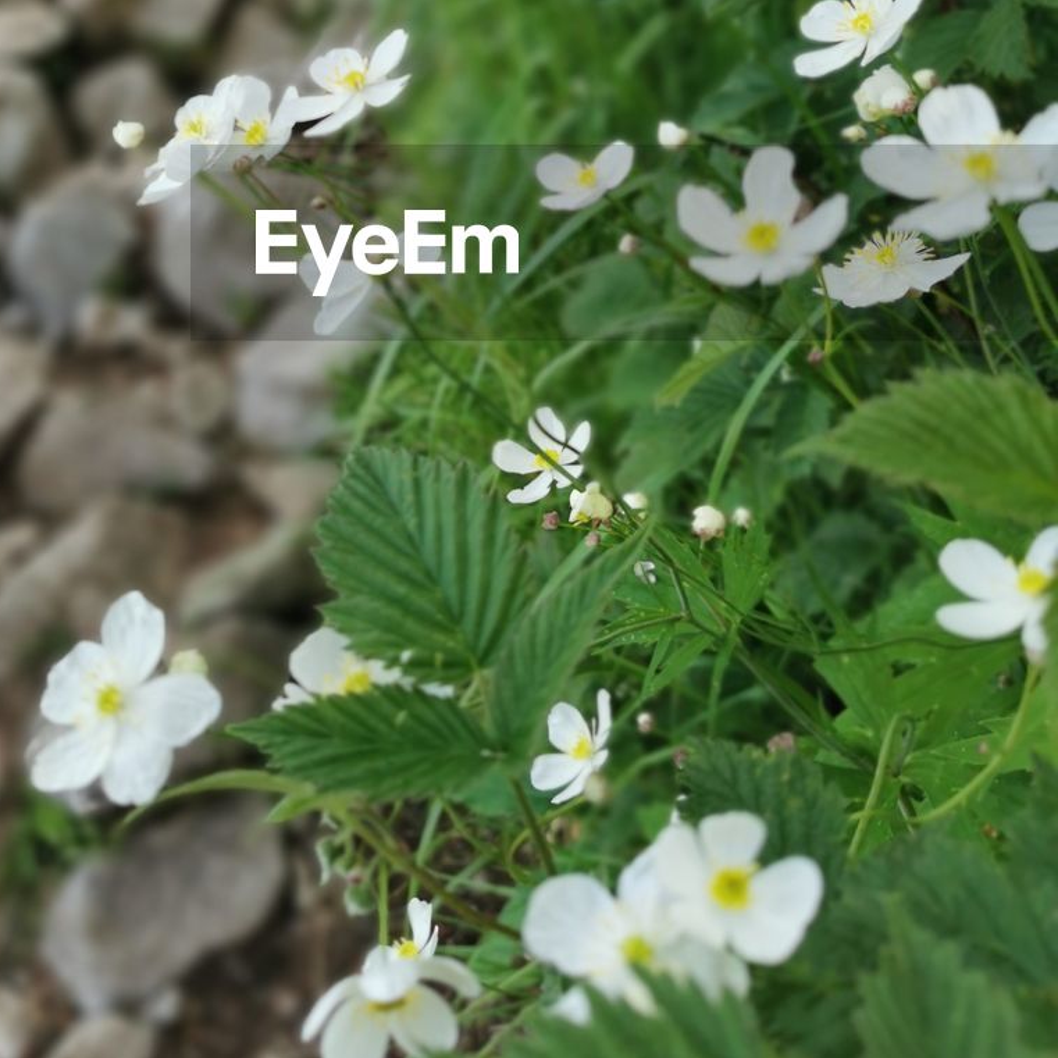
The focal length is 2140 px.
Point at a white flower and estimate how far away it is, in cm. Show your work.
Position in the image: (620, 940)
Edges: (526, 911), (747, 978)
Apparent size = sqrt((747 - 526)**2 + (978 - 911)**2) = 231 px
Actual size ~ 2.7 cm
Depth = focal length * actual size / apparent size = 2140 * 2.7 / 231 = 25.0 cm
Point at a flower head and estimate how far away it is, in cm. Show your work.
Position in the image: (121, 709)
Edges: (78, 790), (161, 615)
Apparent size = sqrt((161 - 78)**2 + (790 - 615)**2) = 194 px
Actual size ~ 2.6 cm
Depth = focal length * actual size / apparent size = 2140 * 2.6 / 194 = 28.7 cm
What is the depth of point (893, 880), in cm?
25.7
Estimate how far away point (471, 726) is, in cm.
26.9
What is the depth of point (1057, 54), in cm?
41.1
